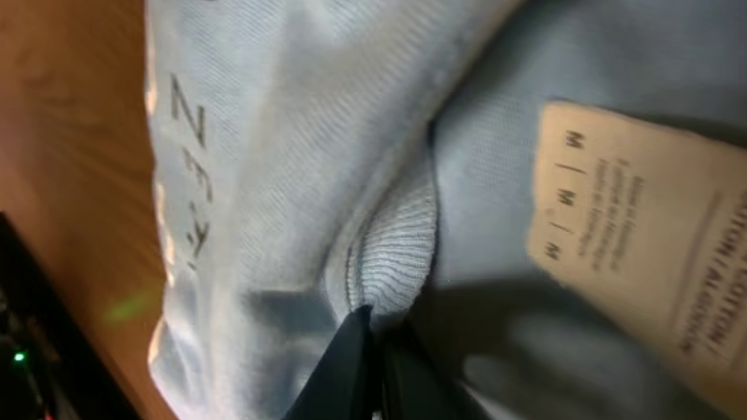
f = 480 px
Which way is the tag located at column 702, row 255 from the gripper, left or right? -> right
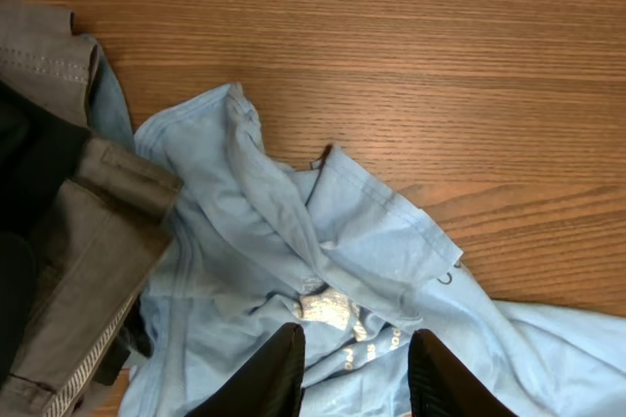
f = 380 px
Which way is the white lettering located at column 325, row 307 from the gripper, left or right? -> left
